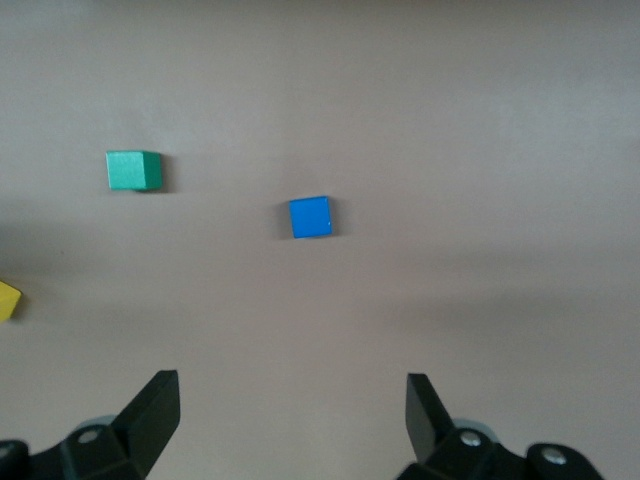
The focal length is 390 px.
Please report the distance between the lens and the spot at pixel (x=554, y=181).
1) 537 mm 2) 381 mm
1
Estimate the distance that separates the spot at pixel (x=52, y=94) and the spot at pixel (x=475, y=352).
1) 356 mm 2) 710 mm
2
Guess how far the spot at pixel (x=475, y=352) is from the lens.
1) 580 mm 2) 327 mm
1
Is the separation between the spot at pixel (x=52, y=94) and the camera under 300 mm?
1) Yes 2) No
2
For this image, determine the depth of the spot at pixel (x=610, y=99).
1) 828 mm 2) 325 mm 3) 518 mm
3
